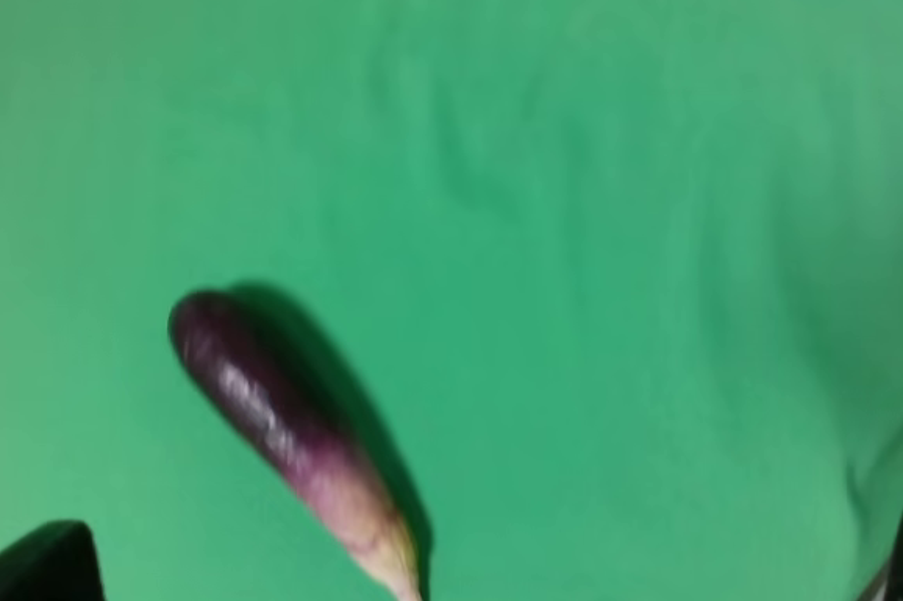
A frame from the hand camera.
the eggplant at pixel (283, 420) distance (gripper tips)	27.4 centimetres
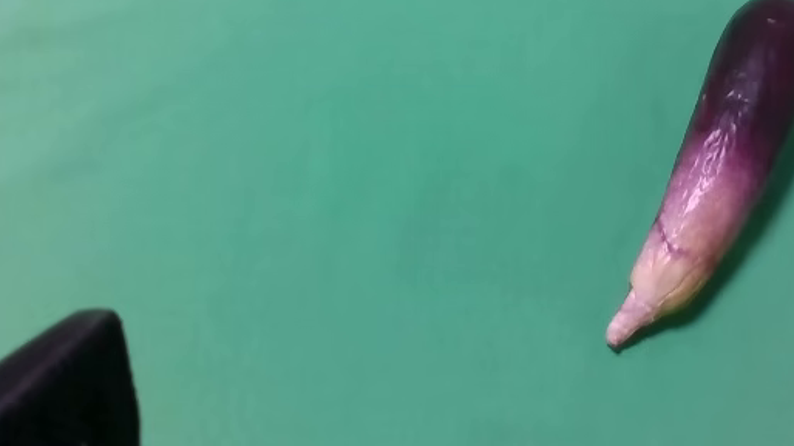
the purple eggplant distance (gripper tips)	25.0 centimetres
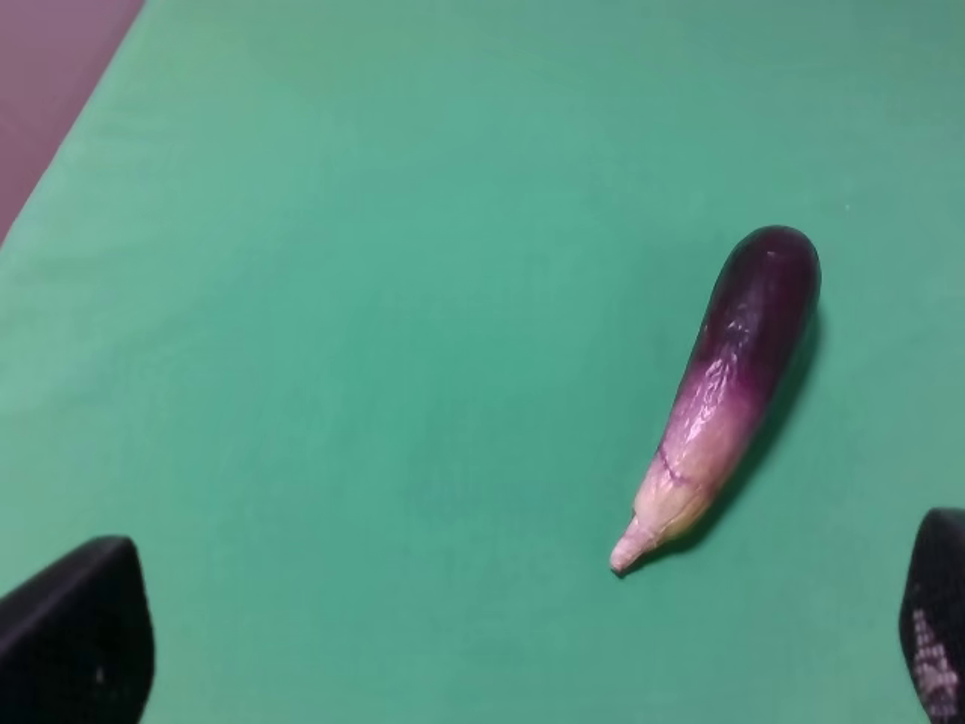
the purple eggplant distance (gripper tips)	25.1 centimetres
